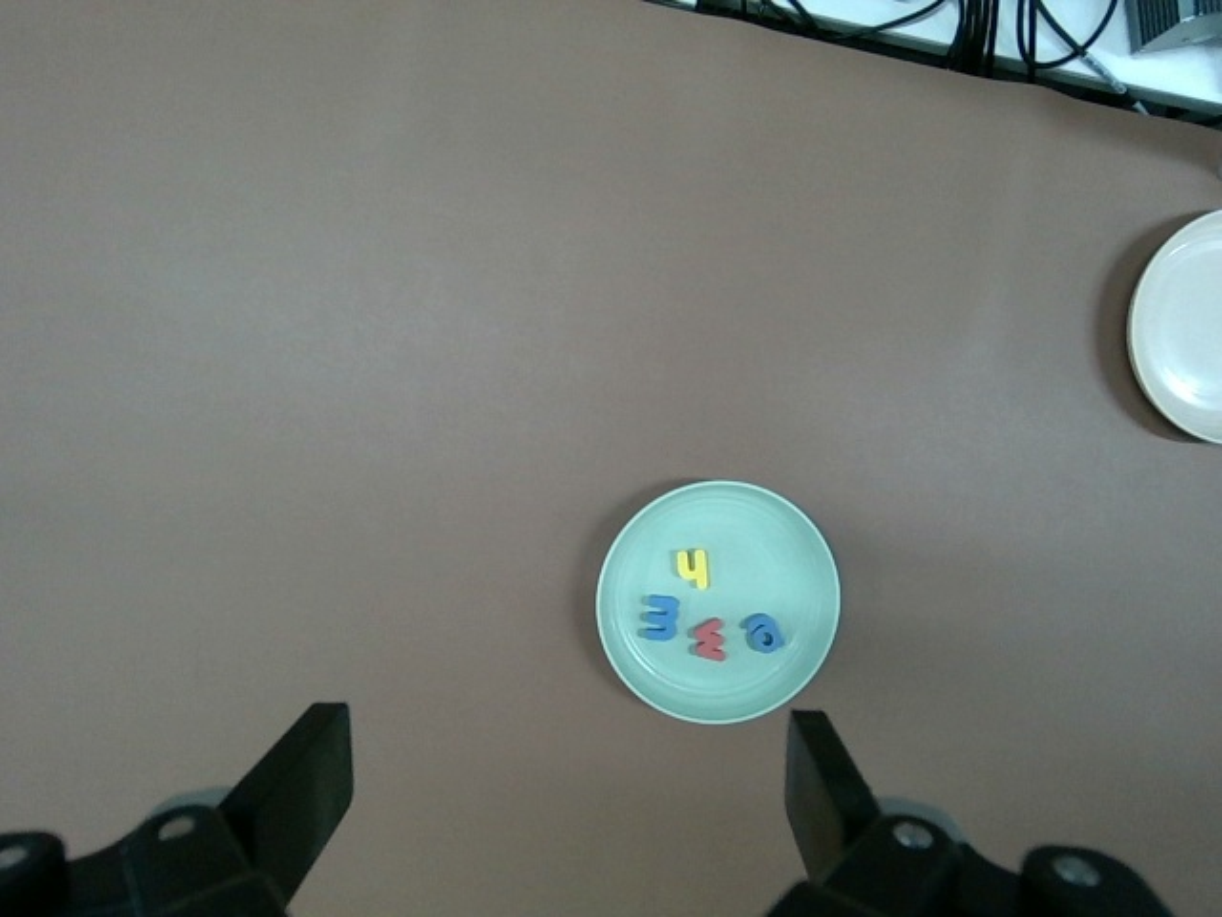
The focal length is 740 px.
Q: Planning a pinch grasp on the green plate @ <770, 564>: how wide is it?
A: 0.198 m
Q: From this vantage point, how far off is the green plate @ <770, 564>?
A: 0.620 m
